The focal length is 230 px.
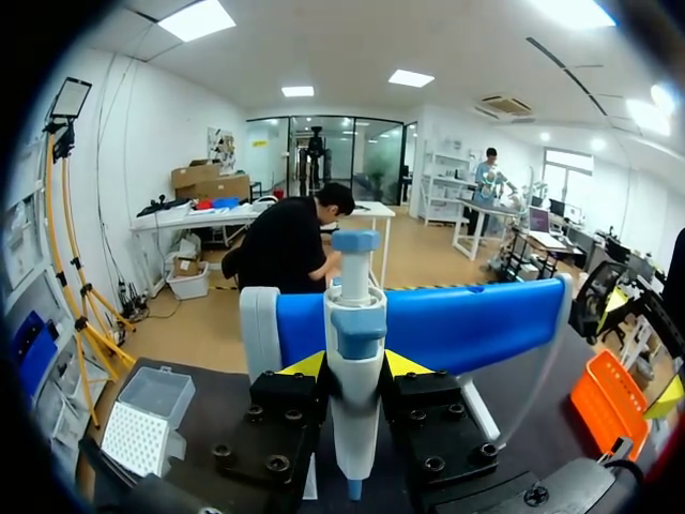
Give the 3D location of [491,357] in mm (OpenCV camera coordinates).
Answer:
(113, 73, 150)

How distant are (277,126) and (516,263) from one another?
559.5 centimetres

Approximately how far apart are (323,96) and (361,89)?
960 millimetres

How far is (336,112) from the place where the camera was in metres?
4.551

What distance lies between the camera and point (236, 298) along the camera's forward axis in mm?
1817

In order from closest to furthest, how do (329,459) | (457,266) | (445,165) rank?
1. (329,459)
2. (457,266)
3. (445,165)

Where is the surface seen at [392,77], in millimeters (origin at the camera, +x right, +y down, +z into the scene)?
(591, -2893, 2522)

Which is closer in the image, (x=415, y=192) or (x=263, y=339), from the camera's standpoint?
(x=263, y=339)

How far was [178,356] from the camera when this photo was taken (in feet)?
3.713

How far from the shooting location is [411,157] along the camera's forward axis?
520.8 centimetres

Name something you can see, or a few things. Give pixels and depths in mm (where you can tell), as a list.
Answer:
- white pipette (353,354): 82 mm
- white tip box (145,423)

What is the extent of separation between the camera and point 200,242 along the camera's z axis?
235.8 cm

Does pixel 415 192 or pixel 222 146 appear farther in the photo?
pixel 415 192

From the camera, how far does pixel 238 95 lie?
306.1 cm

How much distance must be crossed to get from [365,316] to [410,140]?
19.876 feet

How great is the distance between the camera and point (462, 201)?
2.818 m

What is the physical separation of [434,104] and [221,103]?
4158 mm

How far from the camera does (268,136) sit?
4644 millimetres
